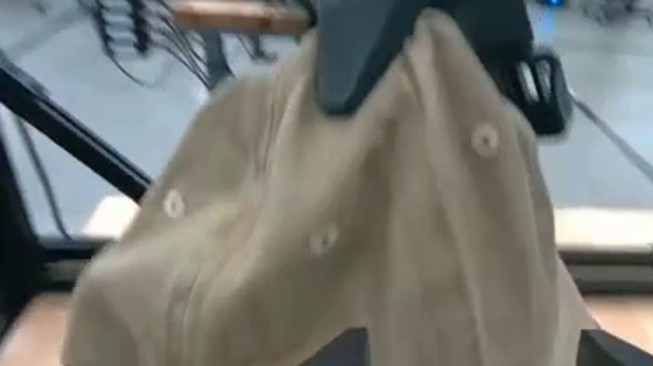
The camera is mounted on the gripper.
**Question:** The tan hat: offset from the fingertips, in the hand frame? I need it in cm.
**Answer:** About 3.4 cm to the left, 1.1 cm up and 5.3 cm forward.

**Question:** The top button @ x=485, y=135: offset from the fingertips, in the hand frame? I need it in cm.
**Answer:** About 1.0 cm to the right, 3.4 cm up and 6.3 cm forward.

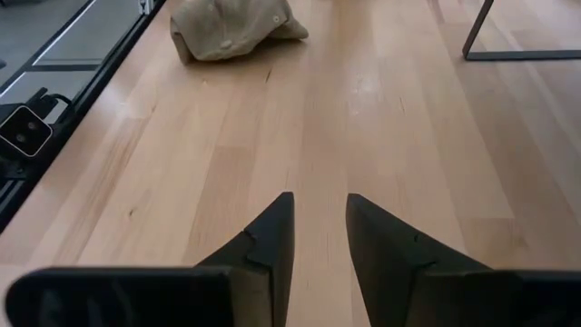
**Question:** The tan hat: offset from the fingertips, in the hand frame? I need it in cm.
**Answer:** About 10.8 cm to the left, 8.8 cm up and 33.7 cm forward.

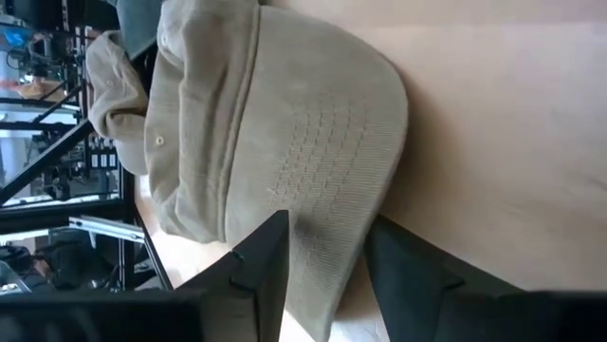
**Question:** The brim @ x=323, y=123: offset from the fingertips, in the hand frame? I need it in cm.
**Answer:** About 0.3 cm to the left, 3.1 cm up and 2.1 cm forward.

